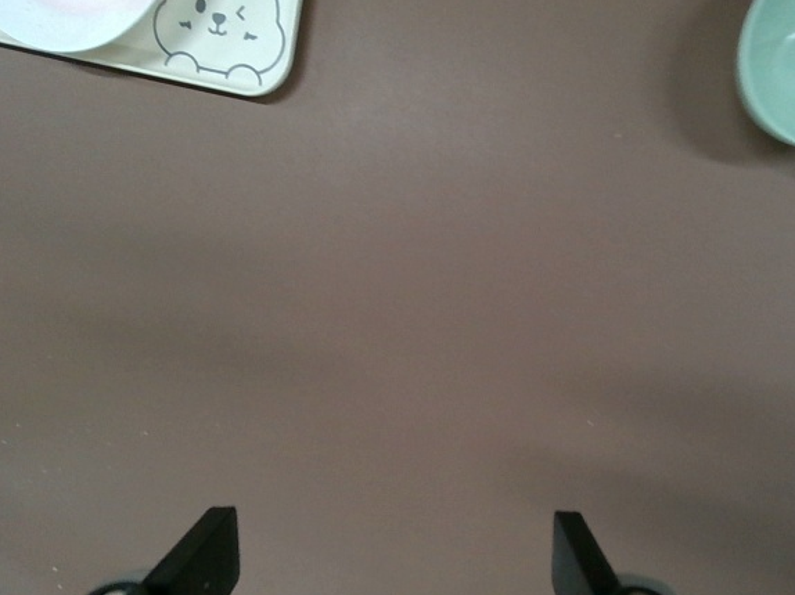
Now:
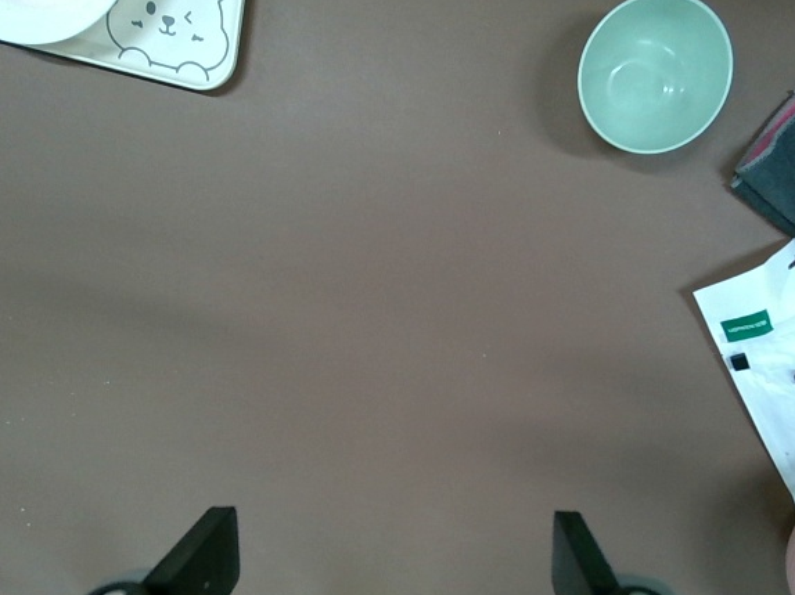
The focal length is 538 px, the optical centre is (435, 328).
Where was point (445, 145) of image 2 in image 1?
[546, 154]
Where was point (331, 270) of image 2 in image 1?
[399, 311]
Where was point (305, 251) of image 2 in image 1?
[368, 286]
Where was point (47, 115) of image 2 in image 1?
[90, 133]
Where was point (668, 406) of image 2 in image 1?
out of view
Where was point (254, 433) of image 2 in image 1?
[302, 504]
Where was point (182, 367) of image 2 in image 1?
[223, 421]
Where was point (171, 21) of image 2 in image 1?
[221, 19]
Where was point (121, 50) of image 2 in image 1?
[167, 56]
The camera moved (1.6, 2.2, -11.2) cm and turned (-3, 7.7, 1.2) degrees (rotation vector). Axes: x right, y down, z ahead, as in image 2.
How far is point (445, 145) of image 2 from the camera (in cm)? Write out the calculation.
In image 1: (546, 154)
Lens distortion: small
With the camera's turn undone = (546, 154) rotated by (3, -7.7, -1.2) degrees = (470, 124)
Parallax in x = 470 - 445 = 25 px
Pixels from centre = 470 - 435 = 35 px
Depth = (focal length · move right - pixels from centre · move ahead) / parallax = (538 · 1.6 - 35 · (-11.2)) / 25 = (860.8 - (-392)) / 25 = 1252.8 / 25 = 50.1 cm
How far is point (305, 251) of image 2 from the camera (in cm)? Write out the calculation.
In image 1: (368, 286)
Lens distortion: small
With the camera's turn undone = (368, 286) rotated by (3, -7.7, -1.2) degrees = (291, 258)
Parallax in x = 291 - 305 = -14 px
Pixels from centre = 291 - 435 = -144 px
Depth = (focal length · move right - pixels from centre · move ahead) / parallax = (538 · 1.6 - (-144) · (-11.2)) / (-14) = (860.8 - 1612.8) / (-14) = -752 / (-14) = 53.7 cm
